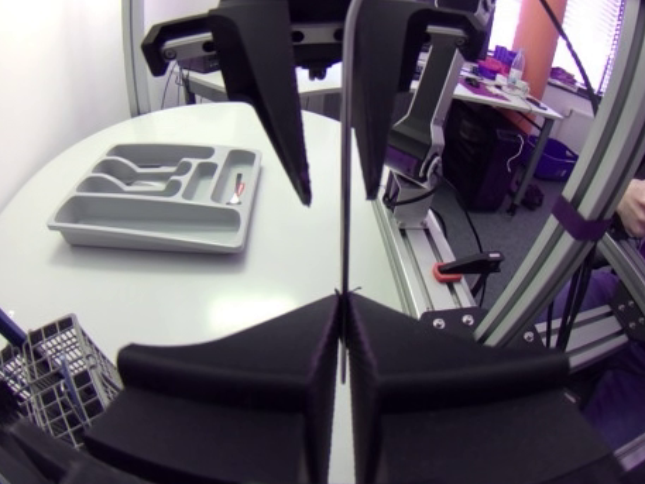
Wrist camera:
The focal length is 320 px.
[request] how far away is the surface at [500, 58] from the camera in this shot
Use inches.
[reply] About 63.9 in
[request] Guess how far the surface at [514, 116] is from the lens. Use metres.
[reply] About 1.613 m
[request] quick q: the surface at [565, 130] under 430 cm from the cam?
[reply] Yes
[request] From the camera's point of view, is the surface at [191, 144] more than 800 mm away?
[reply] No
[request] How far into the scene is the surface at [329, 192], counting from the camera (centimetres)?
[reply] About 60.0 cm
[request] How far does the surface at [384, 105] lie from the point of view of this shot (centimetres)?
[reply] About 8.9 cm
